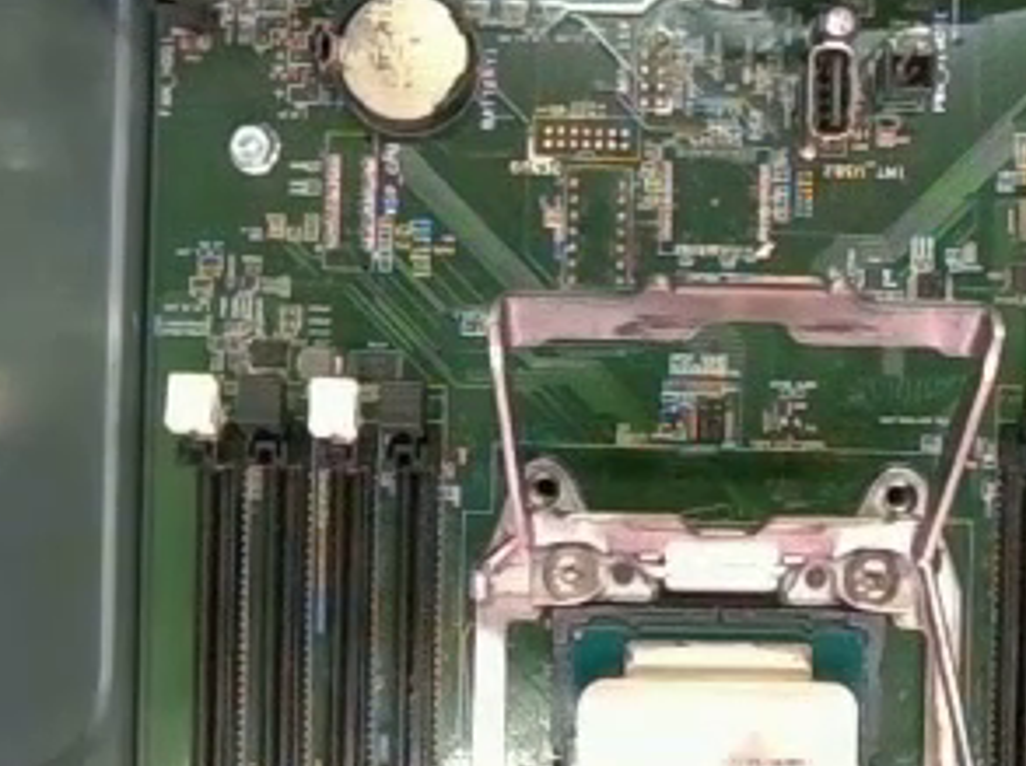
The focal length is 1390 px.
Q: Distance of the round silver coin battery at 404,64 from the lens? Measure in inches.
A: Roughly 8.4 in from the viewpoint.
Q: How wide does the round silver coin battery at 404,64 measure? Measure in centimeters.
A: I'd estimate 2.1 cm.
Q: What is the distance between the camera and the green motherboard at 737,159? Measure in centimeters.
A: Approximately 22.1 cm.
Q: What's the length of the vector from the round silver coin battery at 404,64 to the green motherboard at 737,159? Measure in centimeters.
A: Looks like 5.4 cm.
